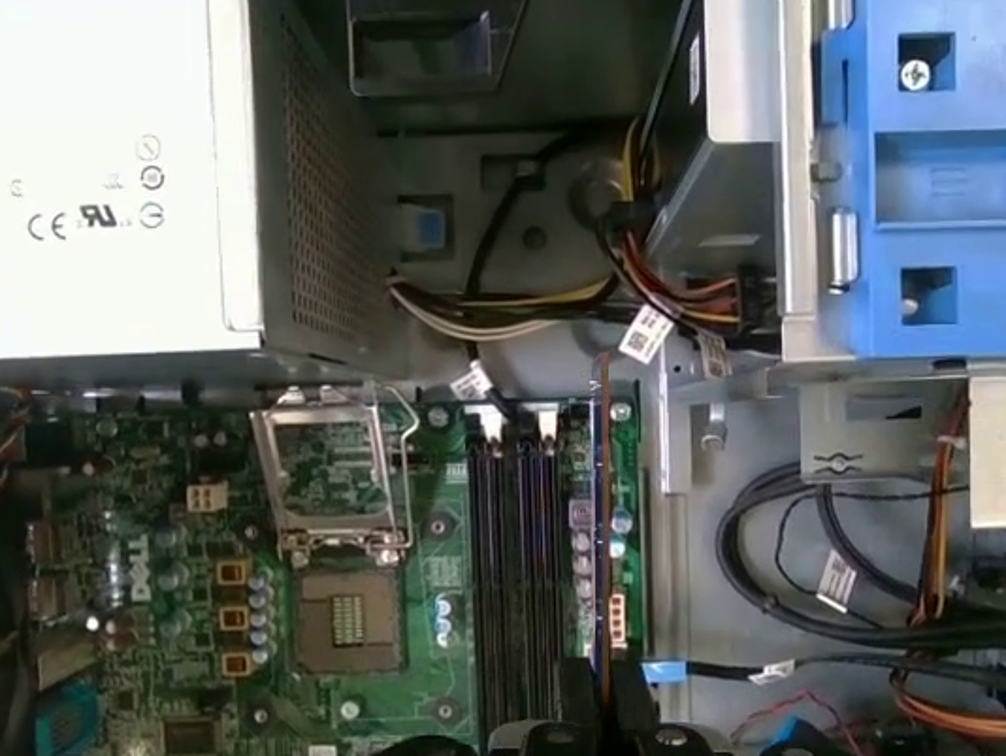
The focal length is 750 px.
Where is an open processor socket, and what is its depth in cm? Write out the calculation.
Location: (351, 623)
Edge pixels: (347, 572), (350, 674)
Size in pixels = √((350 - 347)² + (674 - 572)²) = 102 px
Actual size ≈ 4.1 cm
Depth = focal length × actual size / size in pixels = 750 × 4.1 / 102 = 30.1 cm
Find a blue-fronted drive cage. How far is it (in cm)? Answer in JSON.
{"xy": [944, 161], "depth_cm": 14.4}
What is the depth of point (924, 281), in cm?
14.2
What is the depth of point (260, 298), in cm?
15.2
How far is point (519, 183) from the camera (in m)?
0.296
